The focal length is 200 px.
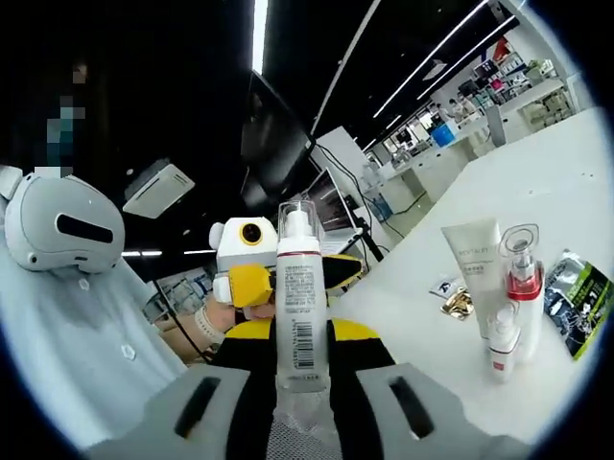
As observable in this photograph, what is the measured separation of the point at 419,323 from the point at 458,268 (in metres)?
0.148

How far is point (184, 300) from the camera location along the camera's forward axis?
428.8cm

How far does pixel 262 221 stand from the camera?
233 mm

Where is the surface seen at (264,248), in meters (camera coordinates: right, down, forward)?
(-0.045, 0.021, 0.224)

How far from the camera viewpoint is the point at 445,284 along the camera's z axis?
32.2 centimetres

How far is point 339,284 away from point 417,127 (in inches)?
232.57

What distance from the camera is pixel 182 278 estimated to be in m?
4.416

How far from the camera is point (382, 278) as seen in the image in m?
0.550

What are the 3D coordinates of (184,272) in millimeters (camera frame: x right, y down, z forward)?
(-3125, 1117, 4536)

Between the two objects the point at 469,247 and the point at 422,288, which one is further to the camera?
the point at 422,288

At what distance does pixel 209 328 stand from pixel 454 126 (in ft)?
10.942

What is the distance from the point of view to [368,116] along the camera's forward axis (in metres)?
4.700

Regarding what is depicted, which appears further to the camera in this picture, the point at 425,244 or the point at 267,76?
the point at 267,76

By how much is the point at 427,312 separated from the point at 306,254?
1.054 ft

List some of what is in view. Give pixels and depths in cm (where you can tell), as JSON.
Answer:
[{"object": "white table", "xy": [566, 162]}, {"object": "red-collared pump bottle", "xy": [520, 287]}, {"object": "white tube", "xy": [473, 269], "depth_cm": 13.3}, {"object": "gold sachet", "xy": [455, 302], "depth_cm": 26.3}, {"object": "small white bottle", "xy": [501, 347]}, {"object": "small white packet", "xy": [443, 285], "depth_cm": 32.5}]

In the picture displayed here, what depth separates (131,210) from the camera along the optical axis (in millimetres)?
2026

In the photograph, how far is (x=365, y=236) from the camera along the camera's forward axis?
33.12 inches

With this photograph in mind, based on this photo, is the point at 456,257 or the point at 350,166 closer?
the point at 456,257
